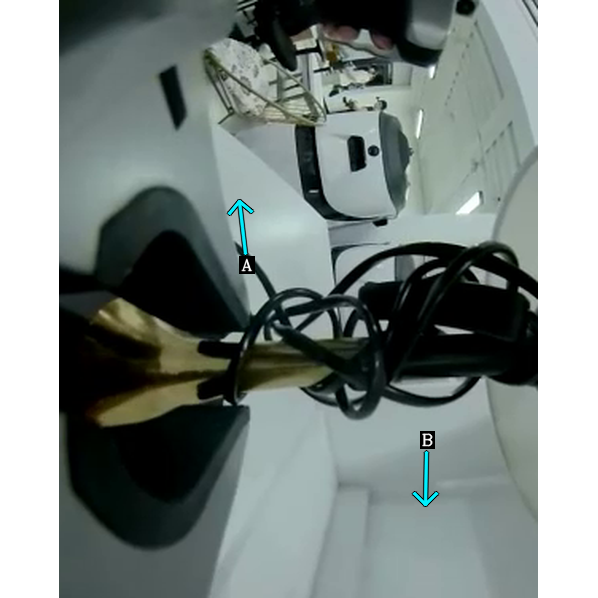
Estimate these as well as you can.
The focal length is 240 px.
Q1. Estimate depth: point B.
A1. 11.8 inches

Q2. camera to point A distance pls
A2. 11.0 inches

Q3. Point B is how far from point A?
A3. 22.5 inches

